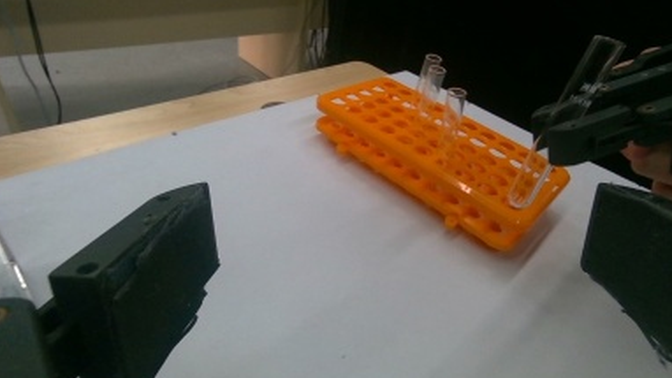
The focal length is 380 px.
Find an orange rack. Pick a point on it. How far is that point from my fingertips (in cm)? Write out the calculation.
Where the fingertips would meet: at (392, 196), depth ≈ 11.2 cm
Orange rack: at (461, 181), depth ≈ 32.4 cm
Ahead = object depth - fingertip depth = 32.4 - 11.2 = 21.2 cm
Right of the fingertips ≈ 7.7 cm
Down from the fingertips ≈ -0.9 cm
Distance = √(ahead² + right² + down²) = √(21.2² + 7.7² + (-0.9)²) = 22.6 cm
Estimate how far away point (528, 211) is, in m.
0.309
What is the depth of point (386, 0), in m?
1.394
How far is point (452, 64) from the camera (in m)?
1.269
